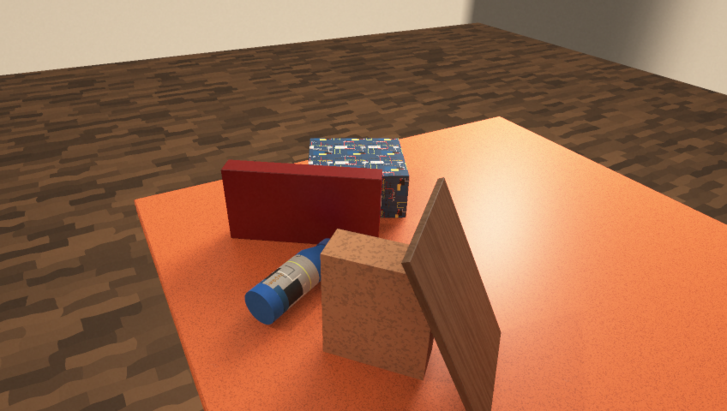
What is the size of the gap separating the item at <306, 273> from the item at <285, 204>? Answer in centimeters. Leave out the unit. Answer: 2.7
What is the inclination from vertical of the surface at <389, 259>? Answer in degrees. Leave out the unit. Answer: 90
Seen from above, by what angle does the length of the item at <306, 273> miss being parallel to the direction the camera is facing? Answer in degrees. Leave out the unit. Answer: 33
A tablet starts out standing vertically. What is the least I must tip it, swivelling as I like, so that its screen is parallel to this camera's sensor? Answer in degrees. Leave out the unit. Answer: 32
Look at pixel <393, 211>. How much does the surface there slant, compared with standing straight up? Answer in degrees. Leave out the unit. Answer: 0
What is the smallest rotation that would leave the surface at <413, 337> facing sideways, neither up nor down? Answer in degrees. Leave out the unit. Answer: 0
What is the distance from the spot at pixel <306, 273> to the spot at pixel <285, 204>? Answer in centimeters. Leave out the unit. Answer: 11.3
